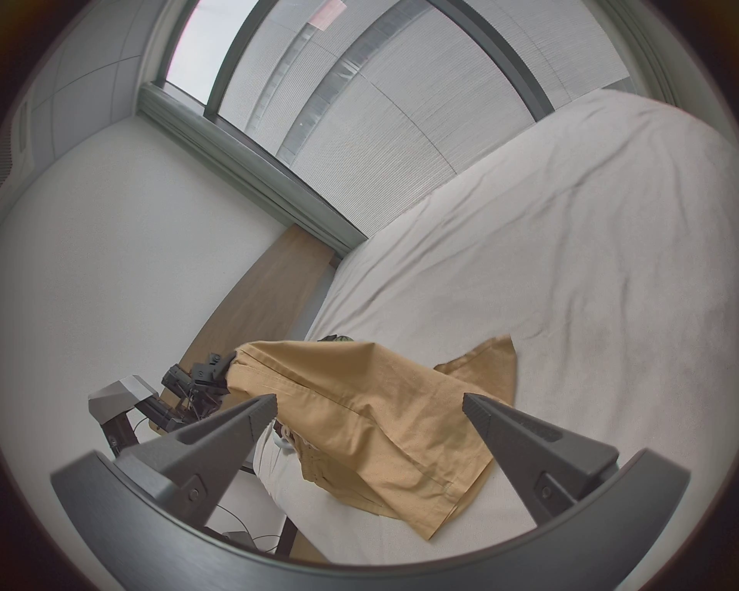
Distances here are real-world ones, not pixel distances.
> how far between point <282, 384> and point <247, 189>
Roughly 1532 mm.
> What distance separates point <244, 187> from point <201, 381>?
That's roughly 1489 mm.
> What is the distance between the camera and point <201, 381>?
I'd estimate 264 mm.
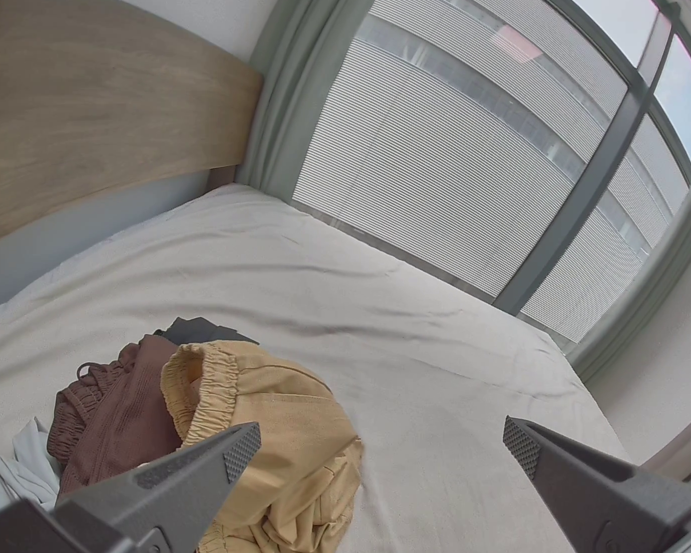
> how far between point <277, 198> and point <394, 255>
Roughly 651 mm.
> What distance separates point <490, 175> from point <594, 298>?
That's roughly 1113 mm.
> What is the distance between the camera and point <490, 175>?
I'd estimate 1143 mm.
